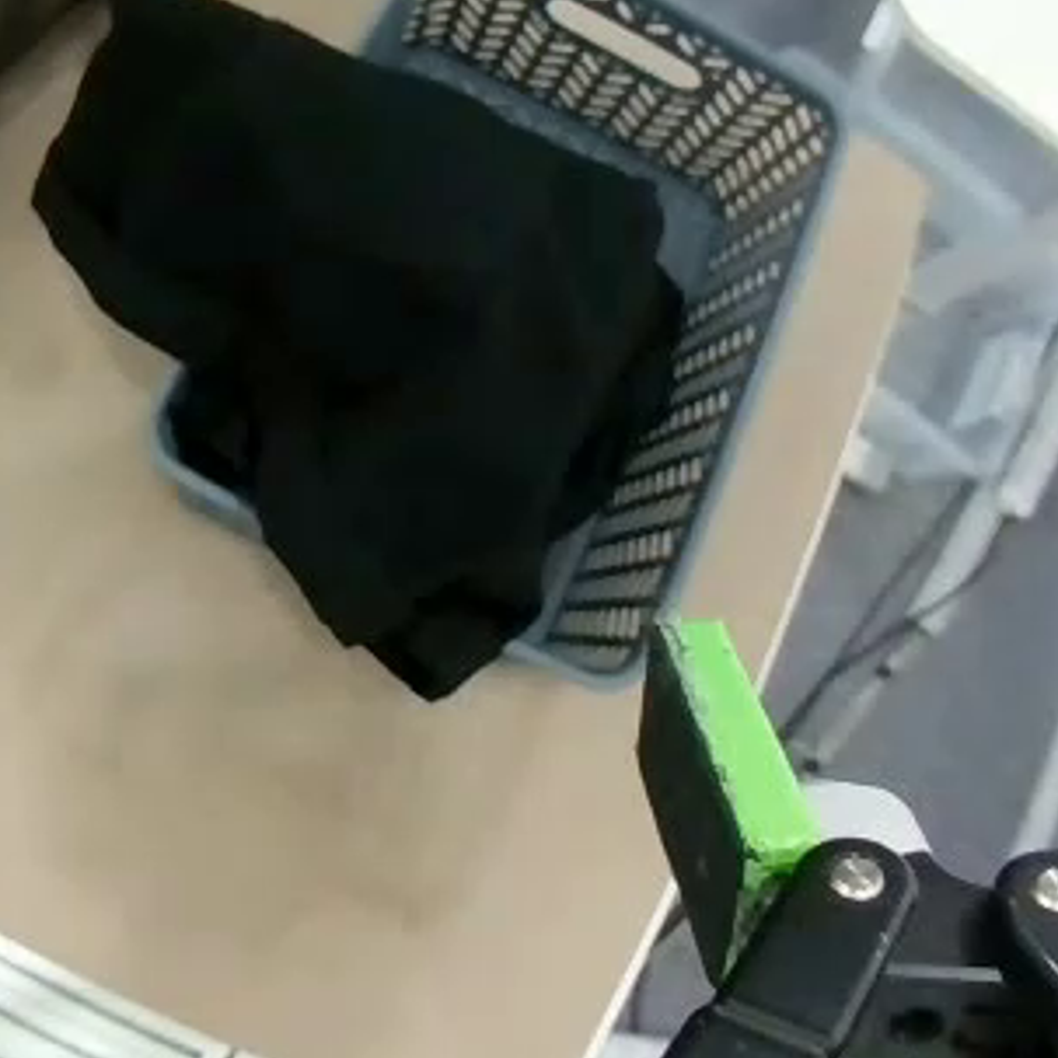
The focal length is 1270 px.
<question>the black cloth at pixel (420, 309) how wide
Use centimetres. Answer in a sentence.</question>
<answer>In reality, the black cloth at pixel (420, 309) is 17.3 cm wide.</answer>
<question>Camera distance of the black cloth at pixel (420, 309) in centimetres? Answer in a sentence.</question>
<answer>The camera depth at the black cloth at pixel (420, 309) is 43.6 cm.</answer>
